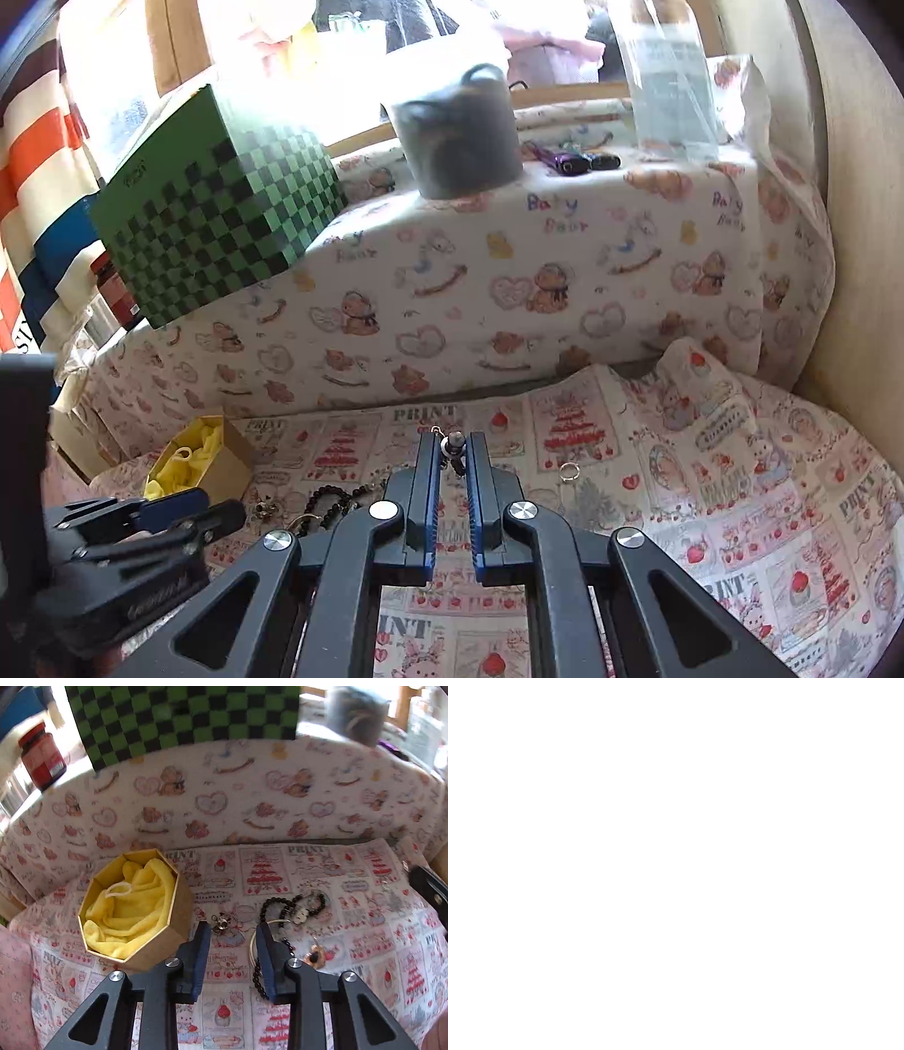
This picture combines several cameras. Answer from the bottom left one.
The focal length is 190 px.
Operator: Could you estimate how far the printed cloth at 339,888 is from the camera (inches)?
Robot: About 7.5 inches.
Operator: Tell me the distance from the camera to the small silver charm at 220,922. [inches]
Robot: About 7.2 inches.
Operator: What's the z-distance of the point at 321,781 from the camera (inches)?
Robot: About 6.8 inches.
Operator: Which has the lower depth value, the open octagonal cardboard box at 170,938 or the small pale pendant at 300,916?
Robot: The open octagonal cardboard box.
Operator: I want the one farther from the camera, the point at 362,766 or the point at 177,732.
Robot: The point at 362,766.
